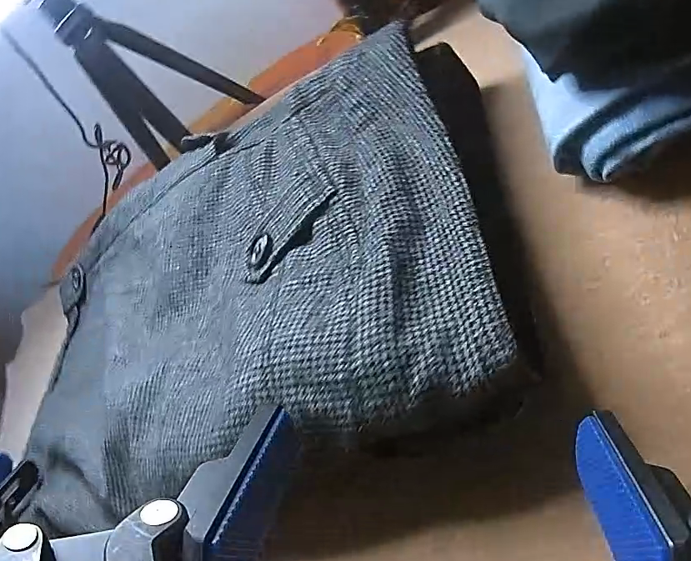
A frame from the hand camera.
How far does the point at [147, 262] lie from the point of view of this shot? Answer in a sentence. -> Seen from the camera, the point at [147, 262] lies at a depth of 12.1 inches.
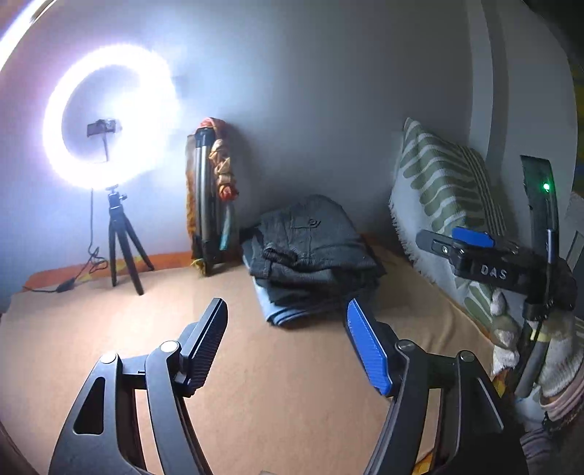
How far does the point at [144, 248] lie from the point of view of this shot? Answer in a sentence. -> Seen from the camera, the point at [144, 248] lies at a depth of 19.0 inches.
